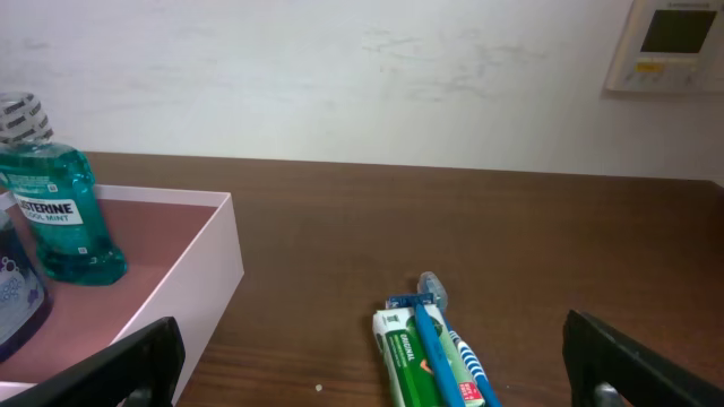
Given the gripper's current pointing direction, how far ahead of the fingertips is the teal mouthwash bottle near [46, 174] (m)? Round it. around 0.19 m
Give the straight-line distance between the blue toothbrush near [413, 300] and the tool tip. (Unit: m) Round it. around 0.22 m
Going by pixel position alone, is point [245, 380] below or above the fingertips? below
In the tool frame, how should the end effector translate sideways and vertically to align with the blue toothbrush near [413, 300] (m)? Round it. 0.04 m right / 0.13 m down
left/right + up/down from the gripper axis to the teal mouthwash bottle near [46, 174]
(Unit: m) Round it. 0.25 m left / 0.03 m down
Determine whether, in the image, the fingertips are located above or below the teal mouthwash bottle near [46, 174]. below
